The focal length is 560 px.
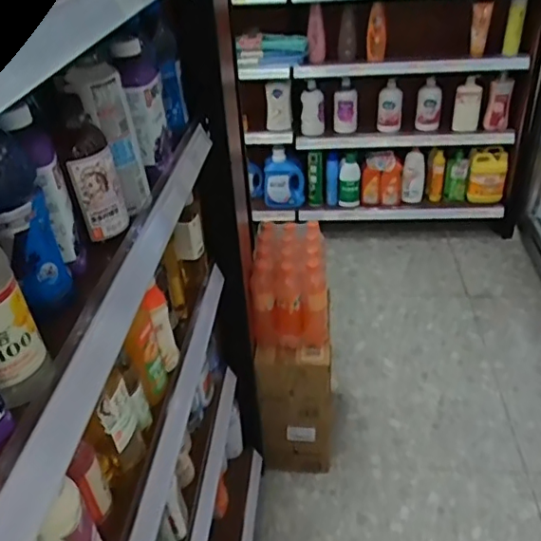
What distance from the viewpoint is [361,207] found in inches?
109.55

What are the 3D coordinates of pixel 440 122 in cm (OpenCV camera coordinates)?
(83.7, -72.5, 277.2)

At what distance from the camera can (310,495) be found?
1.695 meters

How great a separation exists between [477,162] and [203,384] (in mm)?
1897

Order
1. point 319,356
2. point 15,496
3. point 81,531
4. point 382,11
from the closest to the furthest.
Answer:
point 15,496 → point 81,531 → point 319,356 → point 382,11

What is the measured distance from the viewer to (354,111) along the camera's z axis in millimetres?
2621

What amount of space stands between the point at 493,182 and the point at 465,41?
656 millimetres

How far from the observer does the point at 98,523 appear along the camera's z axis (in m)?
0.678

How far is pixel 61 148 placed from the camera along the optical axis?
60.6 cm

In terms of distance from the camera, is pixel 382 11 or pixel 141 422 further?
pixel 382 11

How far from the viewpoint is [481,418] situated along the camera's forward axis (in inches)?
72.59

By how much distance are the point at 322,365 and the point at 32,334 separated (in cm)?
108.8

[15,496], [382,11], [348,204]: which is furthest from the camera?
[348,204]

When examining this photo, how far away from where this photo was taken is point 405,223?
2763 mm

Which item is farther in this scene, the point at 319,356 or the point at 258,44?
the point at 258,44

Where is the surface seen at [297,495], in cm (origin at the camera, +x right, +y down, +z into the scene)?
(8.1, 67.8, 169.7)

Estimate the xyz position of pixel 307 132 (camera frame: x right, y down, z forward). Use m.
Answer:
(0.177, -0.652, 2.666)

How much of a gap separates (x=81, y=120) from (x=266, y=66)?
6.716 ft

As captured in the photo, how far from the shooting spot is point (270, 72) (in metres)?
2.527

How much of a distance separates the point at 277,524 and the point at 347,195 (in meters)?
1.698

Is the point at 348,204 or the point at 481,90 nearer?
the point at 481,90

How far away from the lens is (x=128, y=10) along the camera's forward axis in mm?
579

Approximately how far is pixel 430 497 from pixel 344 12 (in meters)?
1.928
